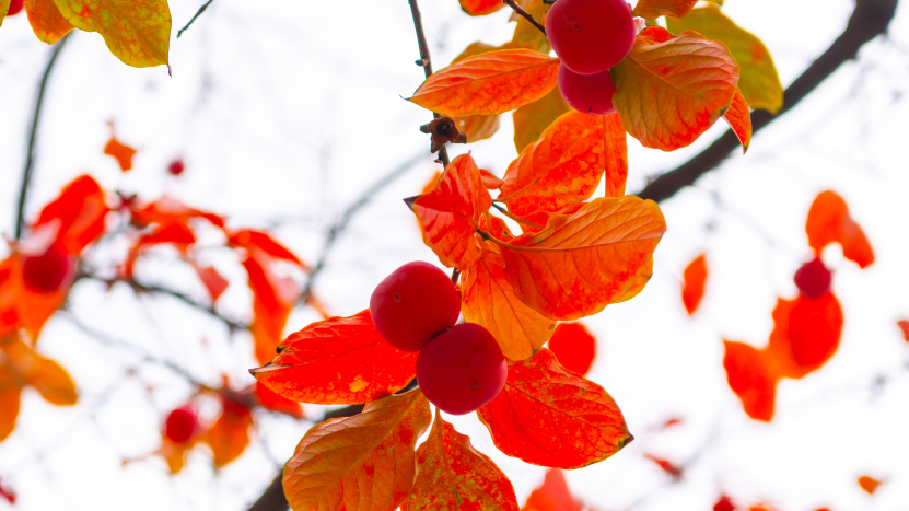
Input: Give me the longest visible dimension of the orange autumn leaf at 583,256. No need to be exact.
Output: 0.06 m end to end.
Input: Width of the orange autumn leaf at 583,256 please. No need to be exact.
Output: About 0.04 m, judging by the image.
Input: Let me know the depth of the orange autumn leaf at 583,256. No need to be exact.
Output: Approximately 0.28 m.
Input: Can u tell how long the persimmon cluster at 439,338 is
No need to be exact.
Output: 0.06 m or so.
Input: Tell me the distance from the viewpoint to the persimmon cluster at 439,338. No need to be exact.
Output: Looks like 0.28 m.
Input: So how far is the persimmon cluster at 439,338 from the orange autumn leaf at 583,256? No need to be exact.
Output: approx 0.06 m
